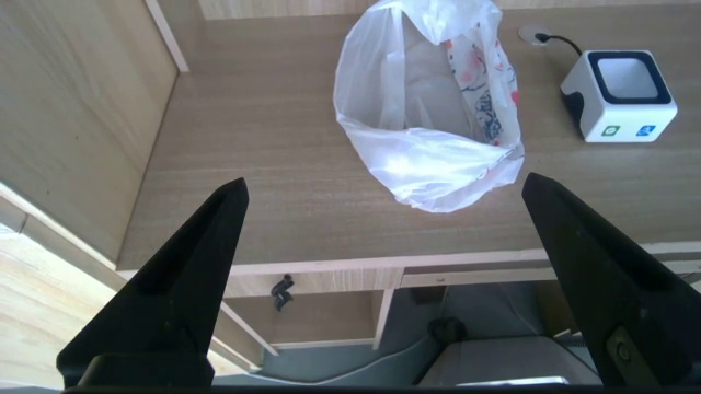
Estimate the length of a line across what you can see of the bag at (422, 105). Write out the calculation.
True size ~ 22.1 cm
Opposite edges: (337, 114), (517, 96)
Apparent size = sqrt((517 - 337)**2 + (114 - 96)**2) = 181 px
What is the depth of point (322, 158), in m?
0.46
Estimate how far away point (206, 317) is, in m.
0.10
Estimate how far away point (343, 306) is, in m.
0.97
